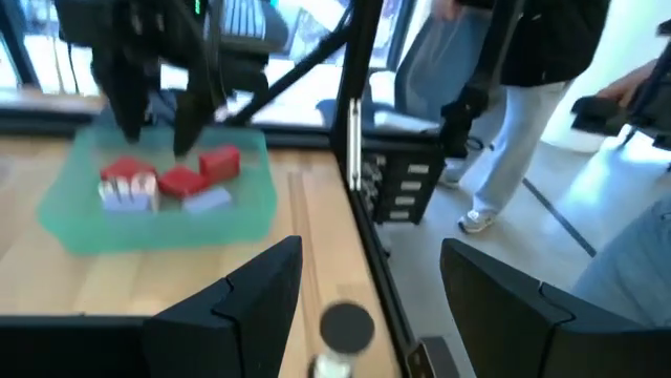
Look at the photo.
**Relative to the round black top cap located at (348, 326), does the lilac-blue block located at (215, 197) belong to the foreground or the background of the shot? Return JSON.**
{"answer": "the background"}

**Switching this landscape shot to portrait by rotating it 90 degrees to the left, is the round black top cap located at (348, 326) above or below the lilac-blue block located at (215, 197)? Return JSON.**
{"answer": "above"}

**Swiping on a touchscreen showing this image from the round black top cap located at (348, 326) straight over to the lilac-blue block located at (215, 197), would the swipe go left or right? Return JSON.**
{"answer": "left"}

